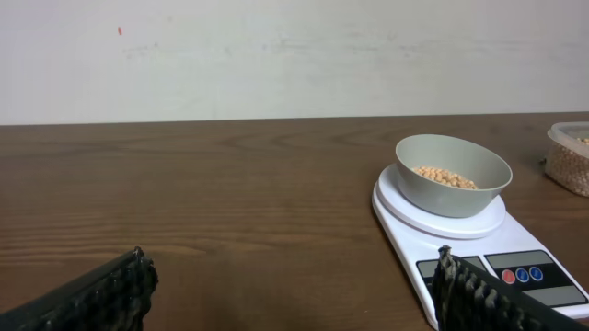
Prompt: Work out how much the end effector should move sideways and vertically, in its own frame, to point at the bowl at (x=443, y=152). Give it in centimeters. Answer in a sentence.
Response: The gripper should go 18.6 cm to the right and 7.8 cm down.

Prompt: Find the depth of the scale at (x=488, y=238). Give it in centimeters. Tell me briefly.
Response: It's about 30.9 cm away.

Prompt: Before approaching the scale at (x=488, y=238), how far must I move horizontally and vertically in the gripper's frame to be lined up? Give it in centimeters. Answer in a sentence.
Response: The gripper should go 20.1 cm to the right and 13.3 cm down.

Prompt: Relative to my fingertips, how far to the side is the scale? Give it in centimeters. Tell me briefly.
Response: My estimate is 20.1 cm to the right.

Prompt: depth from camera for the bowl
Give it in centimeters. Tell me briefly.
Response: Estimated at 37.7 cm.

